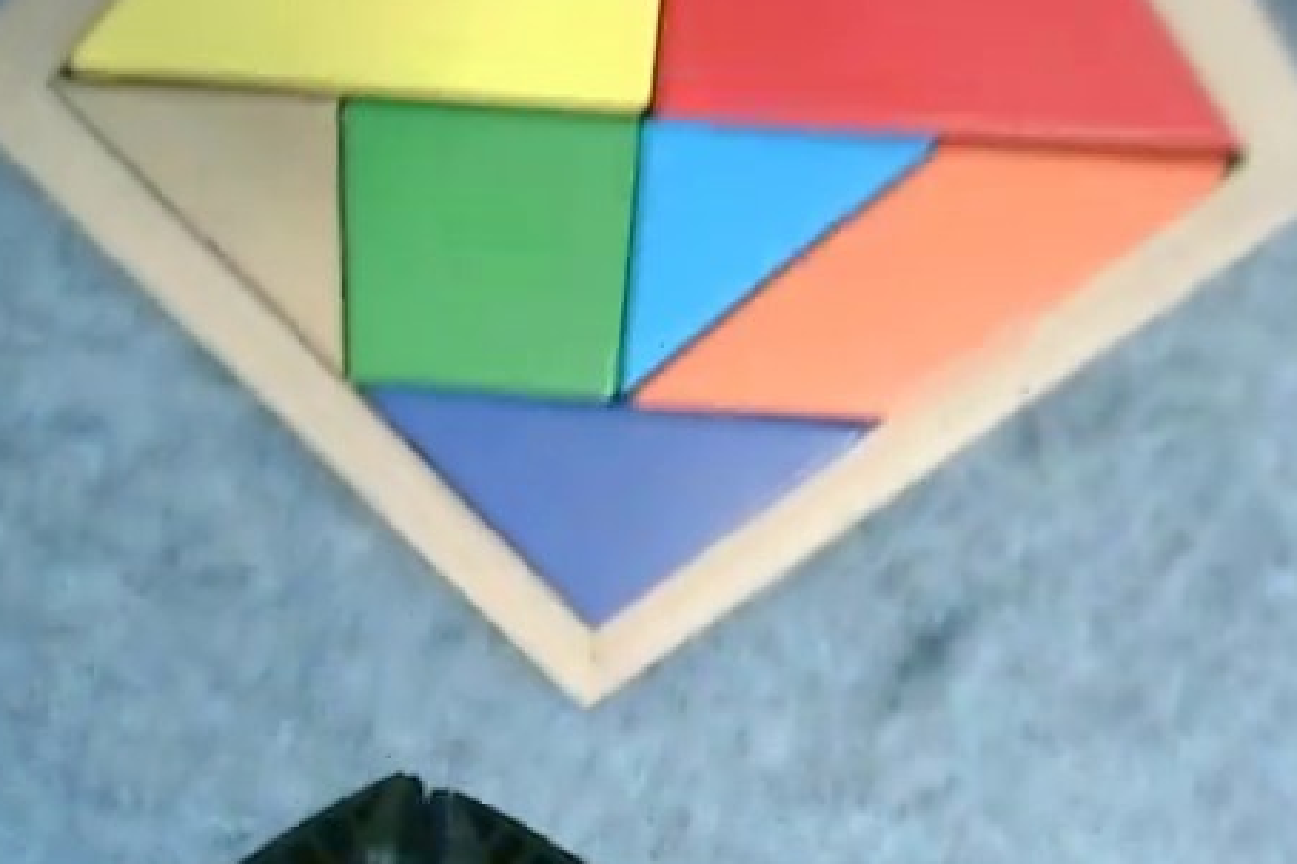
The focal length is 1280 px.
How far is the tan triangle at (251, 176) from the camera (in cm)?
16.6
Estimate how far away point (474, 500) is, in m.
0.178
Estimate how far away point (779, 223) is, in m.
0.157
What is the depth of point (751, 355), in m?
0.165
